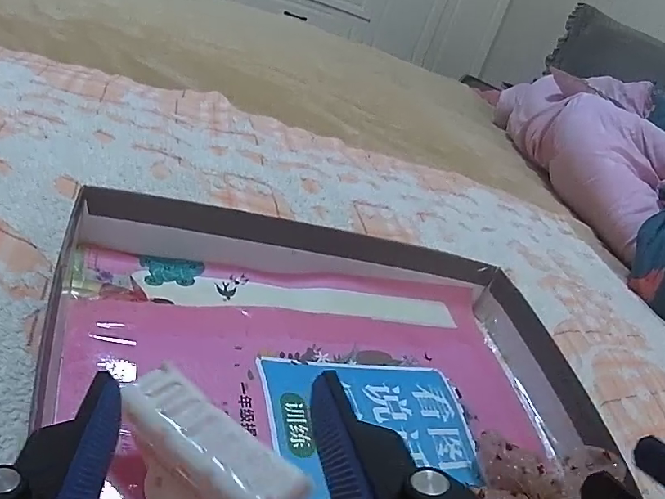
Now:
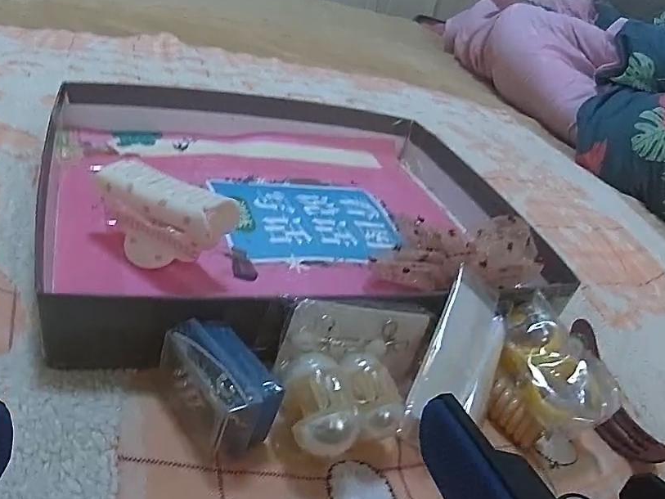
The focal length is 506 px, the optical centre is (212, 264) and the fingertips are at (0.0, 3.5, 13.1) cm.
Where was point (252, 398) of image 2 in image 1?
out of view
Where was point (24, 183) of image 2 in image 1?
[15, 341]
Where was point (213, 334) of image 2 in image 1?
out of view
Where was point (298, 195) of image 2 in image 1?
[366, 386]
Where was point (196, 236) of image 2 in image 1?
out of view
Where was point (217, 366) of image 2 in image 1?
out of view
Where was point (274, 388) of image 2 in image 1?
out of view
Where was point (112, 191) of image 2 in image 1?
[138, 424]
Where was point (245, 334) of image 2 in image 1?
out of view
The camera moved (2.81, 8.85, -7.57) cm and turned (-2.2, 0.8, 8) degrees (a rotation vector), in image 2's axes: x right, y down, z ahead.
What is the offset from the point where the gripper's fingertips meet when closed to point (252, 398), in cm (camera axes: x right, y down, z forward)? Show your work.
In image 1: out of view, so can't triangulate
Depth ≈ 15.7 cm
Right of the camera ≈ 1.3 cm
Down from the camera ≈ 4.3 cm
Offset = (right, down, depth) − fingertips = (1.3, 4.3, 15.7) − (0.0, 3.5, 13.1) = (1.3, 0.8, 2.6) cm
Is that point where the fingertips would close? no
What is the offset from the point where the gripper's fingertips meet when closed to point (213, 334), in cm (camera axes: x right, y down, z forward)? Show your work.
In image 1: out of view, so can't triangulate
Depth ≈ 18.0 cm
Right of the camera = (x − centre x) × depth / focal length = (213 − 212) × 18.0 / 506 = 0.0 cm
Down from the camera = (y − centre y) × depth / focal length = (334 − 264) × 18.0 / 506 = 2.5 cm
Offset = (right, down, depth) − fingertips = (0.0, 2.5, 18.0) − (0.0, 3.5, 13.1) = (0.0, -1.0, 4.9) cm
Is that point where the fingertips would close? no
